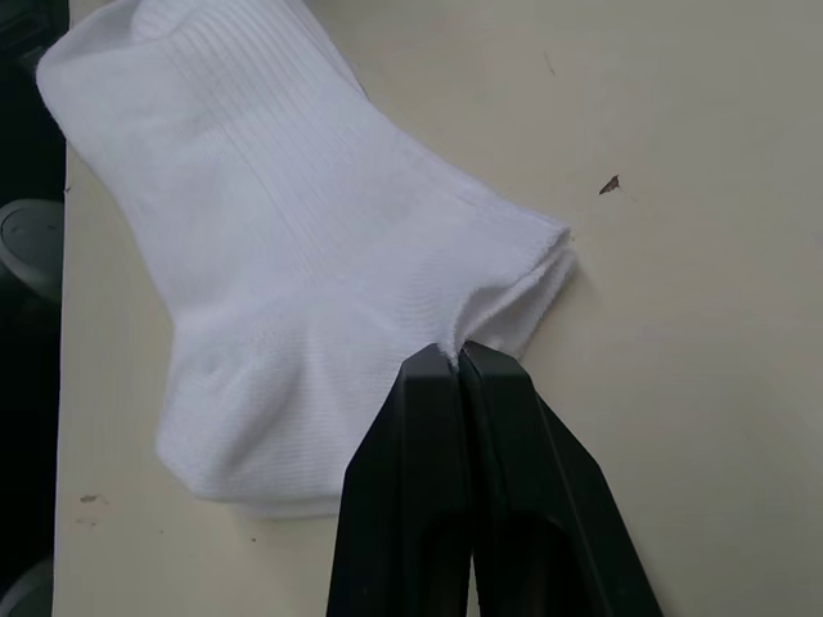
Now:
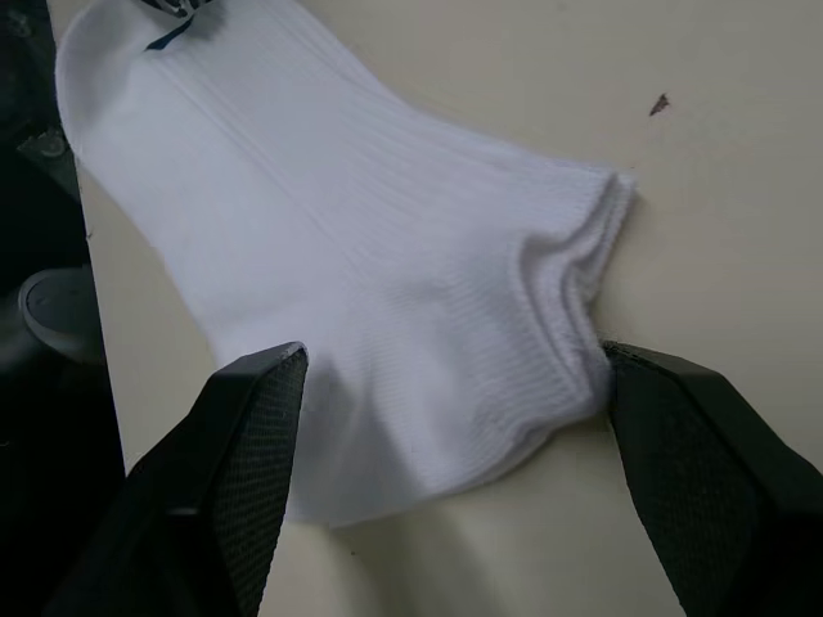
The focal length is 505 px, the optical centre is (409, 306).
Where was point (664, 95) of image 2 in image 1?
[616, 177]
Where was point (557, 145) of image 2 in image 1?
[513, 202]
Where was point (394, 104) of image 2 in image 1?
[377, 128]
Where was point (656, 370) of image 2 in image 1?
on the gripper
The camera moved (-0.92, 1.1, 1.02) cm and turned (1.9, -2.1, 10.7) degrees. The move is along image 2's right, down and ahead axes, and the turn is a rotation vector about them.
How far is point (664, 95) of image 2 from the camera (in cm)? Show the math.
Match in image 1: (616, 177)
Lens distortion: small
Corrected for the turn = (616, 177) rotated by (-1.9, 2.1, -10.7) degrees = (609, 155)
Shift in y = 155 - 95 = 60 px
Pixels from centre = 155 - 306 = -151 px
Depth = (focal length * move down - pixels from centre * move ahead) / shift = (505 * 1.1 - (-151) * 1.02) / 60 = (555.5 - (-154.02)) / 60 = 709.52 / 60 = 11.8 cm
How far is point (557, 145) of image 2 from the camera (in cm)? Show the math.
Match in image 1: (513, 202)
Lens distortion: small
Corrected for the turn = (513, 202) rotated by (-1.9, 2.1, -10.7) degrees = (512, 199)
Shift in y = 199 - 145 = 54 px
Pixels from centre = 199 - 306 = -107 px
Depth = (focal length * move down - pixels from centre * move ahead) / shift = (505 * 1.1 - (-107) * 1.02) / 54 = (555.5 - (-109.14)) / 54 = 664.64 / 54 = 12.3 cm
